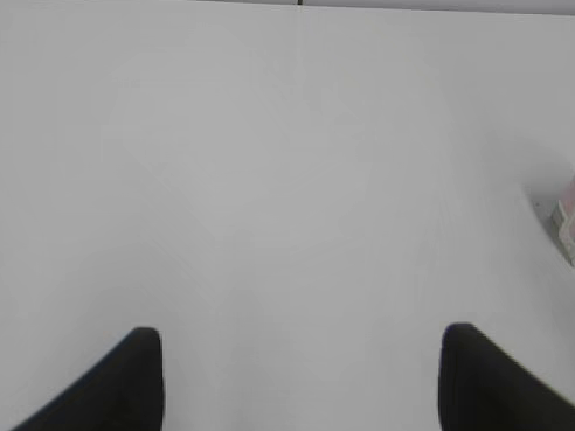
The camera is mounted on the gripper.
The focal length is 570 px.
- distance camera to pixel [203, 282] (mm): 414
- pixel [330, 261] distance to camera (mm): 435
- Euclidean pixel [319, 61]–pixel [330, 261] (mm): 281
